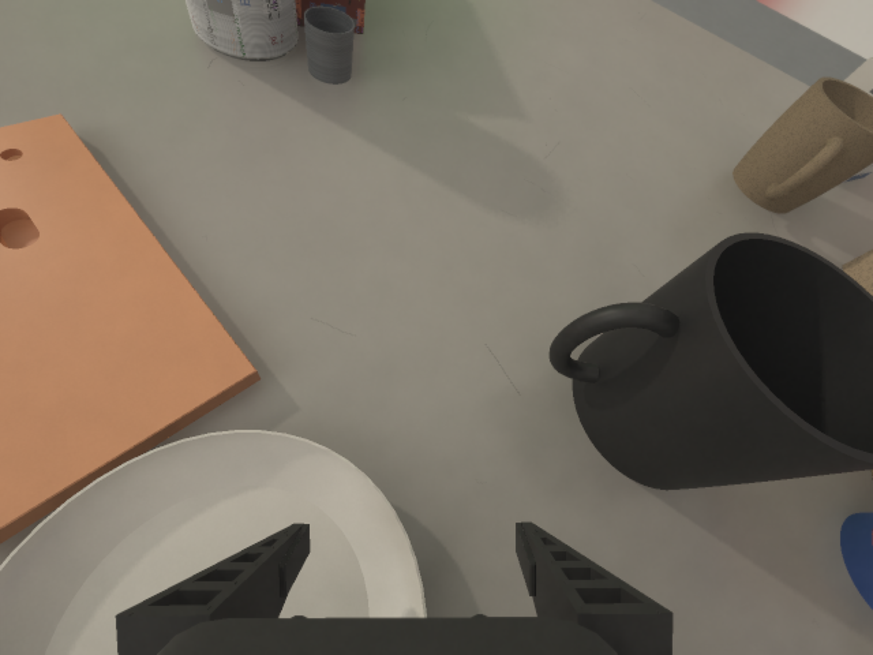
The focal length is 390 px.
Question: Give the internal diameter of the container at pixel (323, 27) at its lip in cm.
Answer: 3.3 cm

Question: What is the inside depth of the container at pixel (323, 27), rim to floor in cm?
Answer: 3.0 cm

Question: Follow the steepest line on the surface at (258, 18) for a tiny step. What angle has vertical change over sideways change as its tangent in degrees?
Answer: 90 deg

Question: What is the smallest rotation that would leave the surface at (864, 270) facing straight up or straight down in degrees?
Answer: 90 deg

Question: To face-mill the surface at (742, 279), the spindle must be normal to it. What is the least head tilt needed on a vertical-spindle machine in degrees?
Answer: 90 deg

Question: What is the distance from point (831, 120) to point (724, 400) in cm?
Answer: 31.2 cm

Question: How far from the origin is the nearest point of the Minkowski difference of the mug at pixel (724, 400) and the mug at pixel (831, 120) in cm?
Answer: 18.6 cm

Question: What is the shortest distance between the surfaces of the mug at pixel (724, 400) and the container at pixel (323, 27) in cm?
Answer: 25.8 cm

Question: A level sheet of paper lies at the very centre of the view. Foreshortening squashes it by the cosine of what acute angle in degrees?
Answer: 31 deg

